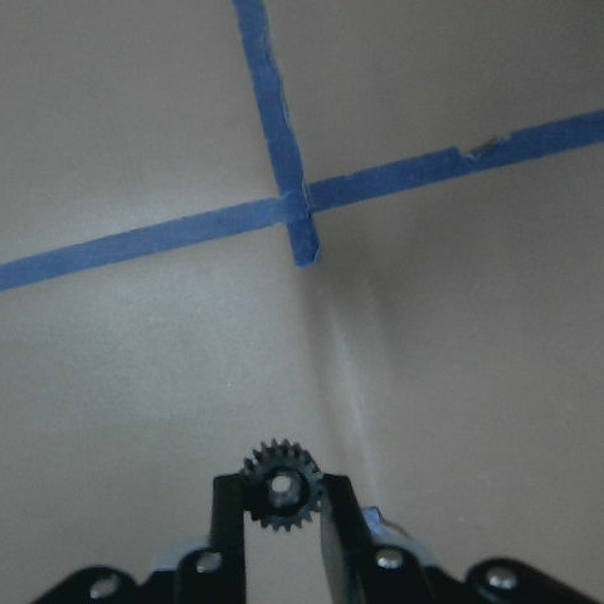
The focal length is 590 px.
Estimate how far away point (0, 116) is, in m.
0.20
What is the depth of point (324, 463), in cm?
22.8
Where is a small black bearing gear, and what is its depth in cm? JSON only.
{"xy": [281, 477], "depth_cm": 15.6}
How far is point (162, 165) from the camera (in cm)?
20.2
